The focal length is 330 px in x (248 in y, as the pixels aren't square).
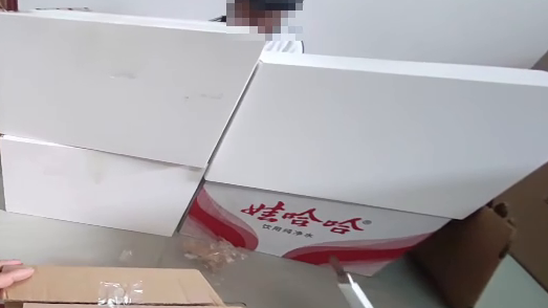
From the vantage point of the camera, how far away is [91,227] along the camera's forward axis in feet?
1.880

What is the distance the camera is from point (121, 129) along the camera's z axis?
47.7cm

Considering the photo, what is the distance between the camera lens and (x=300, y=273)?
2.205 feet

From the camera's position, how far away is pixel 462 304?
69.6cm

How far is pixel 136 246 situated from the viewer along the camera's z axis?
22.25 inches

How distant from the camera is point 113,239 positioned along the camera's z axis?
562 mm

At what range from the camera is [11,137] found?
43.8 centimetres
